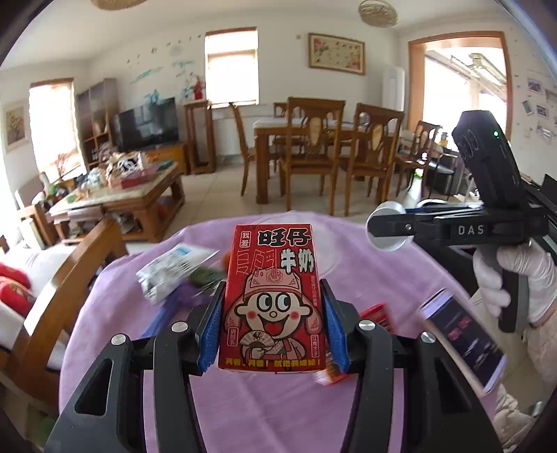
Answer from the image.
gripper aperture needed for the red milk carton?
4.6 cm
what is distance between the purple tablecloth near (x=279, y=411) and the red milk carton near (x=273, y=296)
14.1 cm
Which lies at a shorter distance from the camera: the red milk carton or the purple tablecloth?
the red milk carton
